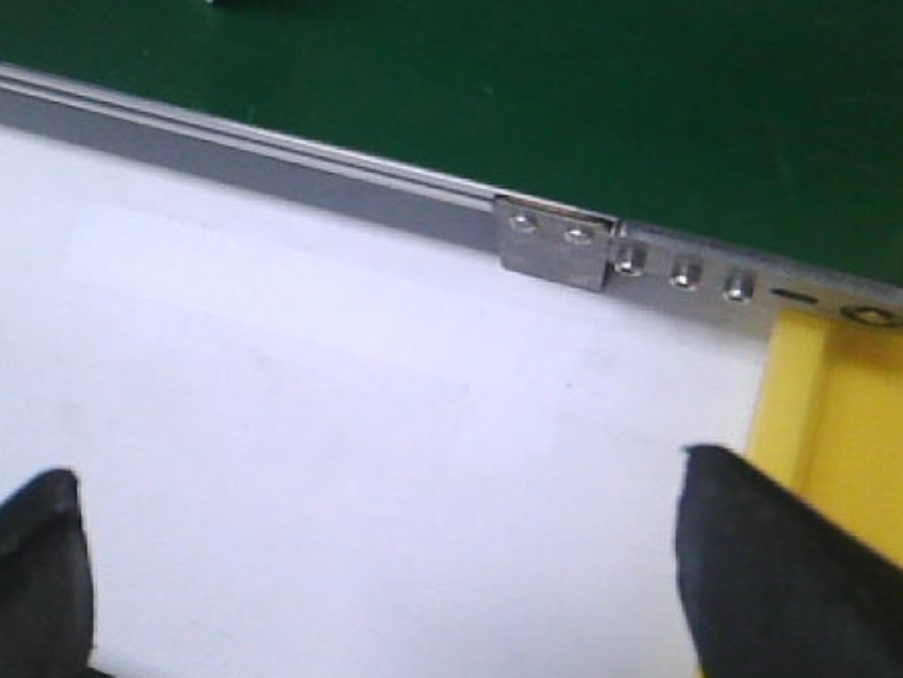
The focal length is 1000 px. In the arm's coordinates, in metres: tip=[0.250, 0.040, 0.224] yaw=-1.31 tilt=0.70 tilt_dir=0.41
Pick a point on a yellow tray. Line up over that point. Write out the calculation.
Yellow tray: at (895, 433)
Where the gripper would land: (481, 580)
Gap right in the picture ≈ 0.126 m
Gap up in the picture ≈ 0.039 m
Picture right, in the arm's axes = (cos(yaw), sin(yaw)) = (cos(-1.31), sin(-1.31)) = (0.258, -0.966)
Picture up, in the arm's axes = (-sin(yaw), cos(yaw)) = (0.966, 0.258)
Move = gap right · picture right + gap up · picture up = 0.126 · (0.258, -0.966) + 0.039 · (0.966, 0.258) = (0.070, -0.112) m
Target = tip + move = (0.250, 0.040) + (0.070, -0.112) = (0.320, -0.072) m
Distance to move = √(0.070² + (-0.112)²) = 0.132 m
Already lined up (within 0.02 m)? 0.132 ≥ 0.02, so no
